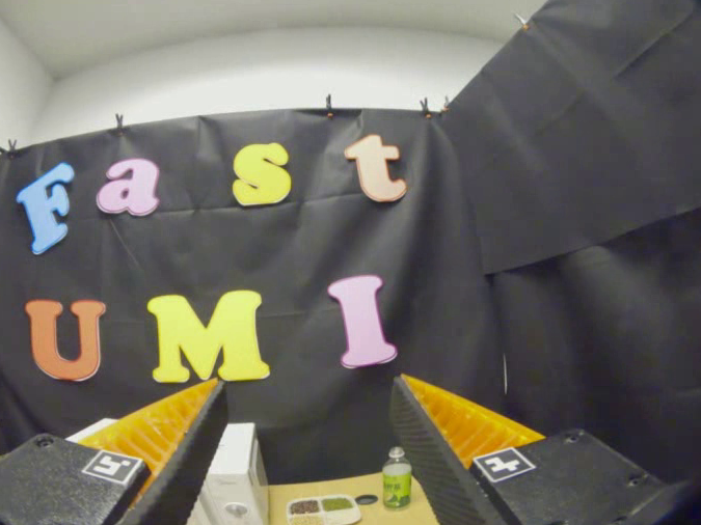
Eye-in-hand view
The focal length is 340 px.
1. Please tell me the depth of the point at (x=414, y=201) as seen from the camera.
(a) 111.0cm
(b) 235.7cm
a
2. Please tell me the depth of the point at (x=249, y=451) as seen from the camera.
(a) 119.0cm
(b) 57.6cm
b
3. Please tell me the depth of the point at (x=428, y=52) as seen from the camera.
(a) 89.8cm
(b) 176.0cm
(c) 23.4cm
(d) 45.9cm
b
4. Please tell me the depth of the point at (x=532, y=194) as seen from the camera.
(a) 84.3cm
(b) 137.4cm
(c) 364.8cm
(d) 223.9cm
a
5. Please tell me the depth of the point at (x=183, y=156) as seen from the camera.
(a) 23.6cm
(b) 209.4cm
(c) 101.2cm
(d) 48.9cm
c
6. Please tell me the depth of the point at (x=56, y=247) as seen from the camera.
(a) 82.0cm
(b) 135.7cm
a
